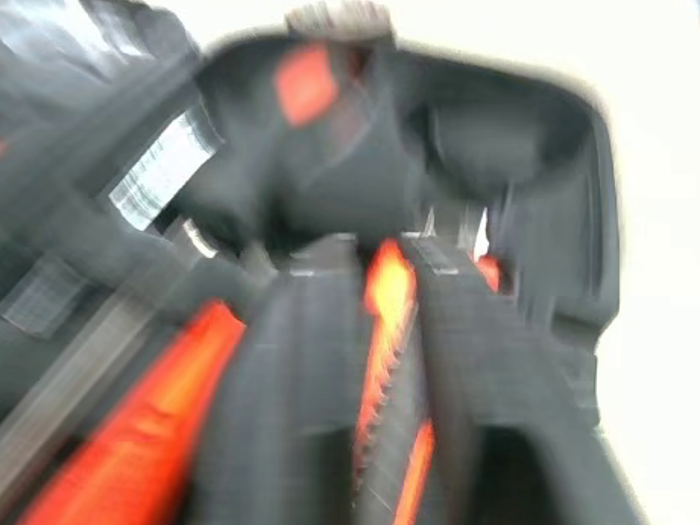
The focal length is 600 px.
the spot at pixel <611, 305> z-depth (mm): 165
the spot at pixel <539, 296> to the spot at pixel <50, 181> straight line (mm): 153
Euclidean the spot at pixel <542, 254>–the spot at pixel <25, 175> (mm): 162
which farther the spot at pixel <453, 96> vs the spot at pixel <25, 175>: spot at pixel <453, 96>
estimated 3D distance, the spot at pixel <594, 134> to the spot at pixel <453, 96> (mm): 53
